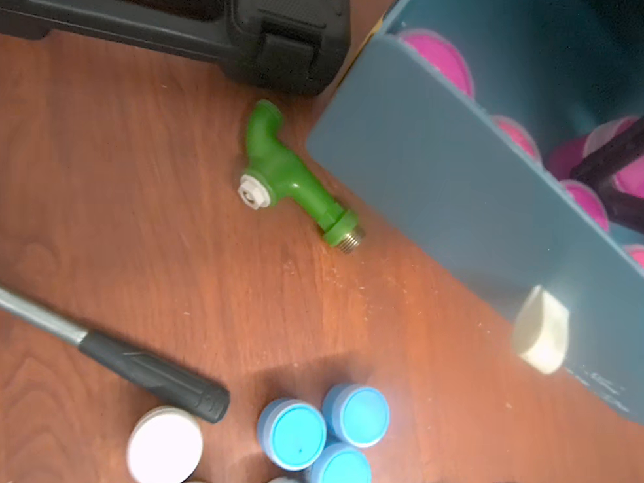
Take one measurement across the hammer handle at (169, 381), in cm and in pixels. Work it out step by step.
Actual size ≈ 8.2 cm
Opposite edges: (81, 341), (227, 408)
Size in the image = sqrt((227 - 81)^2 + (408 - 341)^2) = 161 px
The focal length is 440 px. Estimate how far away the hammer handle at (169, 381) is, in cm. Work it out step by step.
Distance from the camera = focal length * actual size / size in the image = 440 * 8.2 / 161 = 22.4 cm
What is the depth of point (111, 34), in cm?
24.1
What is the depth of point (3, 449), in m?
0.215
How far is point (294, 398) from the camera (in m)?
0.260
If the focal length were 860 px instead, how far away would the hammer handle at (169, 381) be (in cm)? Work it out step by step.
Distance from the camera = focal length * actual size / size in the image = 860 * 8.2 / 161 = 43.8 cm
